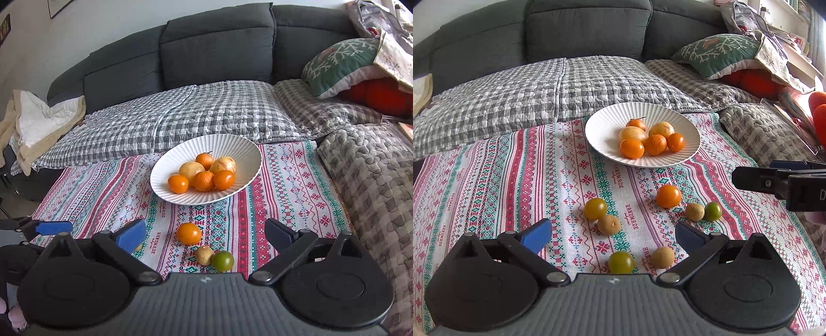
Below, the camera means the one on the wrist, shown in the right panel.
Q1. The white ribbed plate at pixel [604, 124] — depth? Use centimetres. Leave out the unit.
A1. 37.4

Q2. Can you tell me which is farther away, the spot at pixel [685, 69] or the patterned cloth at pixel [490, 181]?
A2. spot at pixel [685, 69]

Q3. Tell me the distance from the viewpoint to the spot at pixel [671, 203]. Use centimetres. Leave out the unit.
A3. 25.9

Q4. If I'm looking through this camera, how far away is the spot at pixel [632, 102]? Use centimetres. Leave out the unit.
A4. 43.3

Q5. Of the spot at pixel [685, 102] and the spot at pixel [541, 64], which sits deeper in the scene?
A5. spot at pixel [541, 64]

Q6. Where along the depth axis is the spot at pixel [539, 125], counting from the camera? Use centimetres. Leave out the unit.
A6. 40.1

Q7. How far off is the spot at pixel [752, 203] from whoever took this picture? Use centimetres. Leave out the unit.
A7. 26.2

